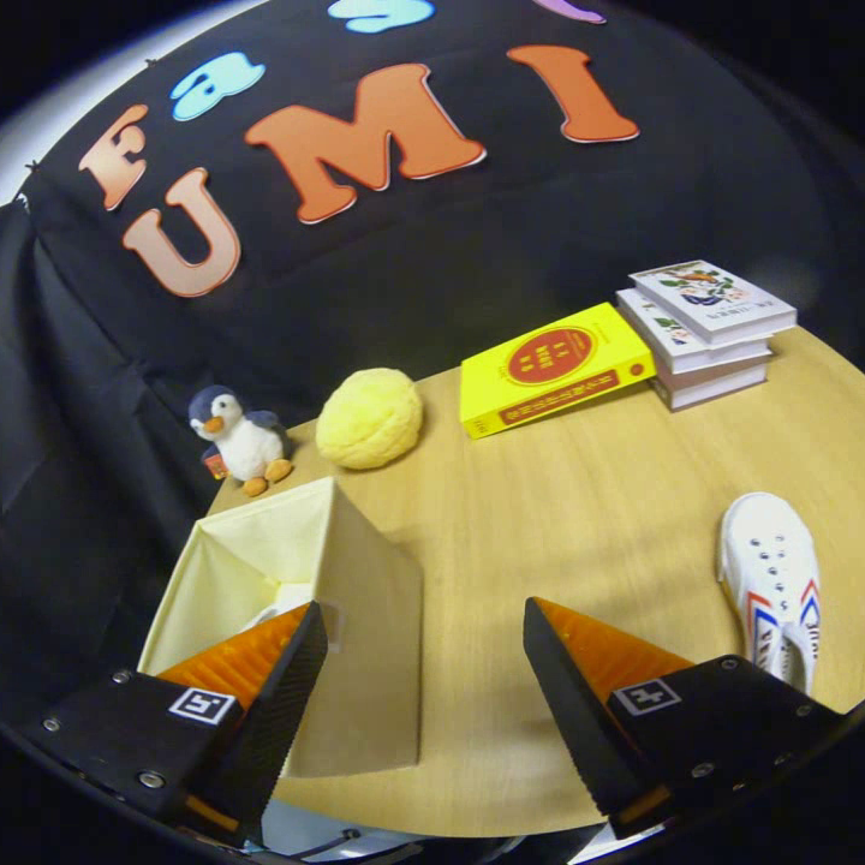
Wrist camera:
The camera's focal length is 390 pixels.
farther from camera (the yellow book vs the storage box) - the yellow book
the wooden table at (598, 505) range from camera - 36.1 centimetres
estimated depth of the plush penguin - 63.1 centimetres
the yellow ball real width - 14.6 centimetres
